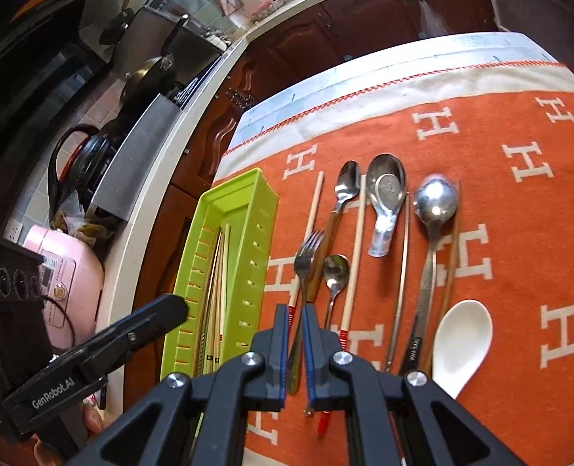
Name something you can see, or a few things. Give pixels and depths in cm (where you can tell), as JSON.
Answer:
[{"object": "pan", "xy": [151, 74], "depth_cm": 57.2}, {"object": "white ceramic spoon", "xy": [464, 335], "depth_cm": 11.8}, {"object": "tray", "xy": [262, 229], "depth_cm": 26.1}, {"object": "pink rice cooker", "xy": [67, 276]}, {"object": "fork", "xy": [307, 252], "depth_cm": 21.5}]

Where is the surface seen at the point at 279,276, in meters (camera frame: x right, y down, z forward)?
(-0.008, 0.045, 0.247)

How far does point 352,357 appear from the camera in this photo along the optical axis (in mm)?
76

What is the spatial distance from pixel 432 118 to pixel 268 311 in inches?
10.76

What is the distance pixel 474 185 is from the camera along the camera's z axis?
159 millimetres

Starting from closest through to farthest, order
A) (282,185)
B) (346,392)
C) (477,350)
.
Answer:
1. (346,392)
2. (477,350)
3. (282,185)

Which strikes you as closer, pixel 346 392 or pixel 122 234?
pixel 346 392

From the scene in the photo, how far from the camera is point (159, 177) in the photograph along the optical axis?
0.42 meters

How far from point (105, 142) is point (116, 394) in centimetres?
57.2

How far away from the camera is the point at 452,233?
0.510ft

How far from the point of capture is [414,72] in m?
0.26

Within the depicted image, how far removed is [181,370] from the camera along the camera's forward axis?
0.808 ft

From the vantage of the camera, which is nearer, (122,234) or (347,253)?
(347,253)

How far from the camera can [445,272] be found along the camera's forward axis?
5.96 inches

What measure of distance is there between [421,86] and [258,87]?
28.89 inches

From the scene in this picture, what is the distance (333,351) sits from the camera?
82mm

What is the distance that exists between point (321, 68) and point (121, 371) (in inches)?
48.47

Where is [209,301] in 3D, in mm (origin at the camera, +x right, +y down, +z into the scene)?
(-99, 87, 290)
